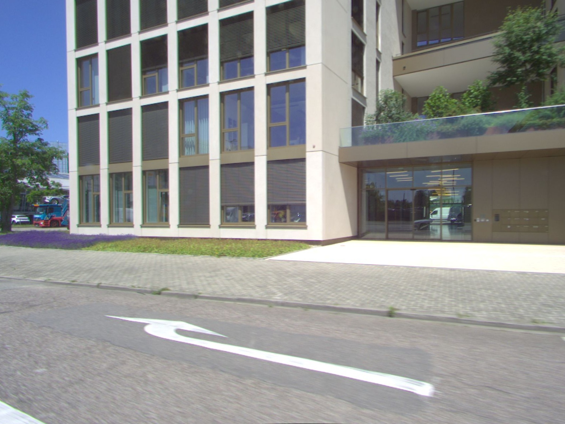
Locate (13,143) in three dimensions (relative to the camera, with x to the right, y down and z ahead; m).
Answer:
(-21.93, -5.40, 29.92)

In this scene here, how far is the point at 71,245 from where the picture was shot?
16496 mm

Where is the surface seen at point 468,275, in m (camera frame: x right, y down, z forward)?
(4.58, 1.51, 8.26)

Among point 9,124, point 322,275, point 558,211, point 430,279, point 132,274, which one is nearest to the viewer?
point 430,279

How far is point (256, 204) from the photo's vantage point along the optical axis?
16.9m

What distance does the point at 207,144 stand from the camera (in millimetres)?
18893

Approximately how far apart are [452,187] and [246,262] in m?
11.6

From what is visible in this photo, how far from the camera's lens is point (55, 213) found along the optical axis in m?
46.0

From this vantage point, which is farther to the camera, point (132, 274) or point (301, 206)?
point (301, 206)

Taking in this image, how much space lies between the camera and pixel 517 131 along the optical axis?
14430 millimetres

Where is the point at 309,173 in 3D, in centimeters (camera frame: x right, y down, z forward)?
(126, -169, 1573)

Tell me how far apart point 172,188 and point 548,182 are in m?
18.5

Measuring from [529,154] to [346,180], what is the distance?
8427mm

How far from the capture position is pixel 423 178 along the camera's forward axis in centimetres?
1750

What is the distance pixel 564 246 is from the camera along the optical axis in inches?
544

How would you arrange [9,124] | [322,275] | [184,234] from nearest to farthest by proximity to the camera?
1. [322,275]
2. [184,234]
3. [9,124]

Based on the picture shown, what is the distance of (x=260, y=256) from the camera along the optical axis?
481 inches

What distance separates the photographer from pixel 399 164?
18010 millimetres

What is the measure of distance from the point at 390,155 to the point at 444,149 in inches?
91.9

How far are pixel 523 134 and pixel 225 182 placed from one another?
1347 cm

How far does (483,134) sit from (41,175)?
108ft

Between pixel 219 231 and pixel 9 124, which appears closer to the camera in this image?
pixel 219 231
